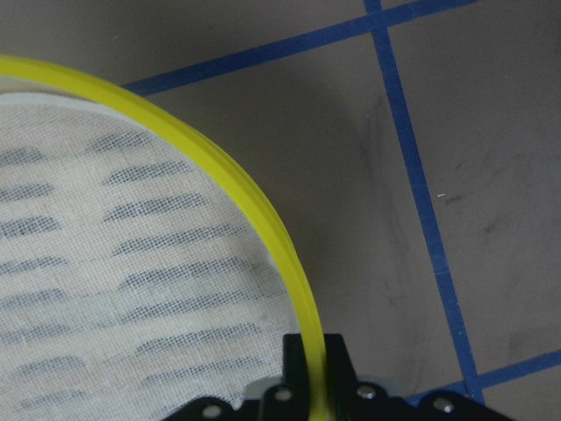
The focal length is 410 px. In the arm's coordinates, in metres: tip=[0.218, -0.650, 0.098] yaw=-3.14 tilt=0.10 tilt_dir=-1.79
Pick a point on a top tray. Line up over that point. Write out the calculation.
Top tray: pixel (224, 171)
Where the gripper would land: (299, 305)
Gap right in the image ≈ -0.030 m
Gap up in the image ≈ 0.072 m
Image right, in the arm's axes = (cos(yaw), sin(yaw)) = (cos(-3.14), sin(-3.14)) = (-1.000, -0.002)
Image up, in the arm's axes = (-sin(yaw), cos(yaw)) = (0.002, -1.000)
Move = gap right * image right + gap up * image up = -0.030 * (-1.000, -0.002) + 0.072 * (0.002, -1.000) = (0.030, -0.072) m
Goal = tip + move = (0.218, -0.650) + (0.030, -0.072) = (0.248, -0.722) m
Distance to move = sqrt(0.030^2 + (-0.072)^2) = 0.078 m
Lined up before the move (within 0.02 m)? 0.078 >= 0.02, so no
